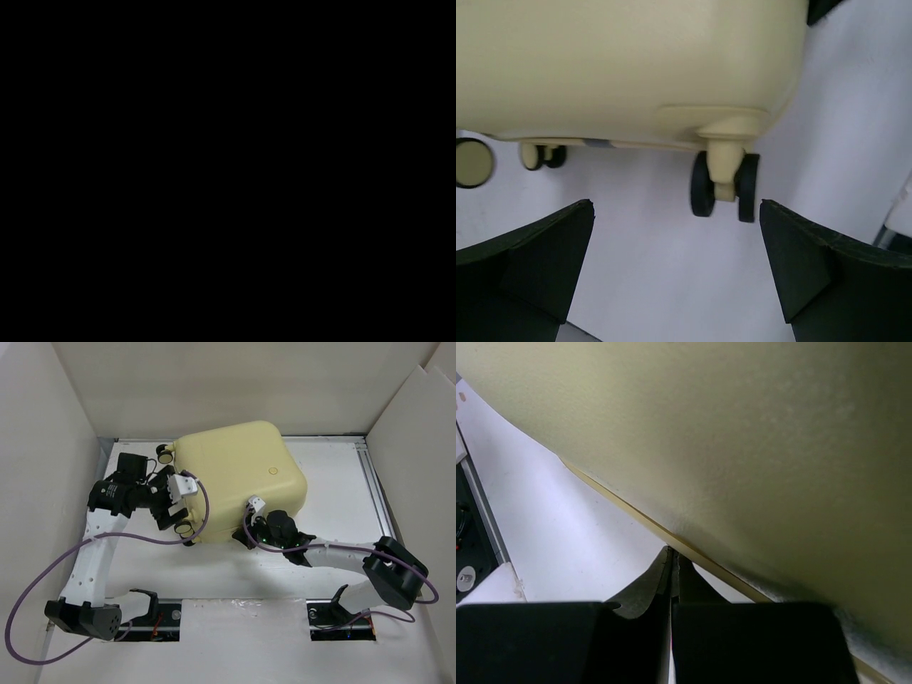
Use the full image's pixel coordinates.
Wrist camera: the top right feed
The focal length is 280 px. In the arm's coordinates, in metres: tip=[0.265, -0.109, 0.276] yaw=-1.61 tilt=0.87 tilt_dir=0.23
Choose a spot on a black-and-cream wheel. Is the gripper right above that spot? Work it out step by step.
Black-and-cream wheel: pixel (725, 184)
Spot straight below the gripper: (704, 191)
Error right in the image ~ 0.017 m
Error up in the image ~ 0.005 m
Image right, in the arm's axes = (cos(yaw), sin(yaw)) = (cos(-1.61), sin(-1.61)) = (-0.039, -0.999)
Image up, in the arm's axes = (-sin(yaw), cos(yaw)) = (0.999, -0.039)
Move = error right * image right + error up * image up = 0.017 * (-0.039, -0.999) + 0.005 * (0.999, -0.039) = (0.004, -0.017) m
Goal = tip + move = (0.265, -0.109) + (0.004, -0.017) = (0.269, -0.126) m
Distance to move = sqrt(0.004**2 + (-0.017)**2) = 0.017 m
Lined up (within 0.02 m)? 0.017 < 0.02, so yes
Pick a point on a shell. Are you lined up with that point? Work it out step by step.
Shell: pixel (627, 64)
Spot straight below the gripper: (704, 191)
Error right in the image ~ -0.036 m
Error up in the image ~ 0.083 m
Image right, in the arm's axes = (cos(yaw), sin(yaw)) = (cos(-1.61), sin(-1.61)) = (-0.039, -0.999)
Image up, in the arm's axes = (-sin(yaw), cos(yaw)) = (0.999, -0.039)
Move = error right * image right + error up * image up = -0.036 * (-0.039, -0.999) + 0.083 * (0.999, -0.039) = (0.084, 0.033) m
Goal = tip + move = (0.265, -0.109) + (0.084, 0.033) = (0.349, -0.076) m
Distance to move = sqrt(0.084**2 + 0.033**2) = 0.090 m
Lined up (within 0.02 m)? 0.090 >= 0.02, so no
